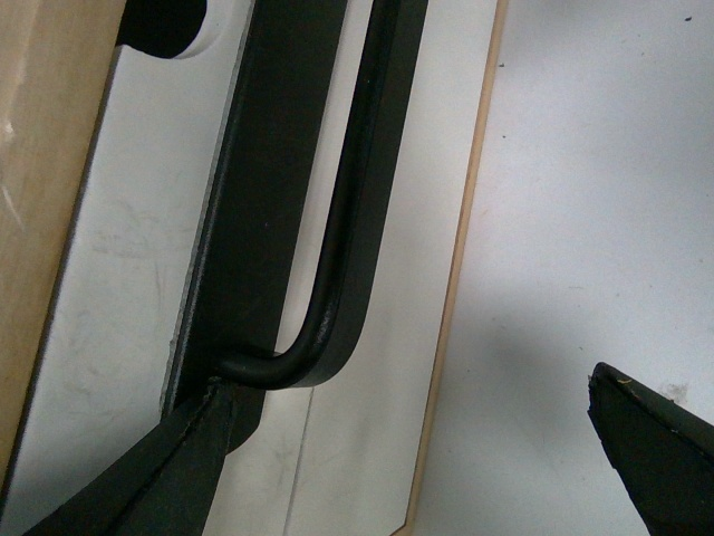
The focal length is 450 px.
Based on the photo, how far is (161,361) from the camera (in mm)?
91

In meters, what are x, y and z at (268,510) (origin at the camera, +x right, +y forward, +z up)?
(-0.026, 0.127, -0.068)

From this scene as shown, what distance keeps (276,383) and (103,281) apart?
38mm

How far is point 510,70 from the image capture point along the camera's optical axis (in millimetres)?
253

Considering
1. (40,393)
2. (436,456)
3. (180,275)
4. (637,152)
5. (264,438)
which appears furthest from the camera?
(436,456)

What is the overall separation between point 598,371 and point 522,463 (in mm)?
140

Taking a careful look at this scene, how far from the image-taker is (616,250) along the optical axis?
0.211 meters

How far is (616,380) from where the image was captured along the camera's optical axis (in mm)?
91

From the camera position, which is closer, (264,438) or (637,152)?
(264,438)

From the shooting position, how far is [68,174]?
2.83 inches

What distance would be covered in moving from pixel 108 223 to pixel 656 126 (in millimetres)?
237

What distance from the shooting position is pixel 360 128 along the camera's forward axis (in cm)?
8.8

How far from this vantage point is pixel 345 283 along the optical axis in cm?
8.6

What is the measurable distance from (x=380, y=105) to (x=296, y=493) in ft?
0.379

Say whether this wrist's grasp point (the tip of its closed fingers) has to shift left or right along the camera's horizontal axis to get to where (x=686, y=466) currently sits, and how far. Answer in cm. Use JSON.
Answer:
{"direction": "right", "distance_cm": 4.6}

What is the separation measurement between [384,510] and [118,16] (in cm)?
20.2

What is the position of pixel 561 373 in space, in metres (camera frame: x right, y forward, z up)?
(0.099, 0.214, -0.048)

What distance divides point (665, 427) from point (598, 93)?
20.4 cm

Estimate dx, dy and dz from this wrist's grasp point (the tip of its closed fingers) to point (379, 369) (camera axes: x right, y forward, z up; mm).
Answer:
(0, 77, -17)

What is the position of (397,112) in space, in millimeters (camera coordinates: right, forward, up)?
(9, 97, 35)

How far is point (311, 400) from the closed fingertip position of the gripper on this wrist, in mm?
48

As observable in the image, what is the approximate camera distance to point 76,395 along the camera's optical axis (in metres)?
0.077

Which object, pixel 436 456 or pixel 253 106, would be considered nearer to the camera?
pixel 253 106

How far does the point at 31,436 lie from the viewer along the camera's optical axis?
0.072 m

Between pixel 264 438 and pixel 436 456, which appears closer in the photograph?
pixel 264 438

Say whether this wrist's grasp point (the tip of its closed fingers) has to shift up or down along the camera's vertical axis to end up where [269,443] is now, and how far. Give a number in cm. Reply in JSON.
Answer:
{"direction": "down", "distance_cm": 2.6}

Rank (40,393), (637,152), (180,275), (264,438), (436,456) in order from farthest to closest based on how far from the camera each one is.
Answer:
(436,456), (637,152), (264,438), (180,275), (40,393)
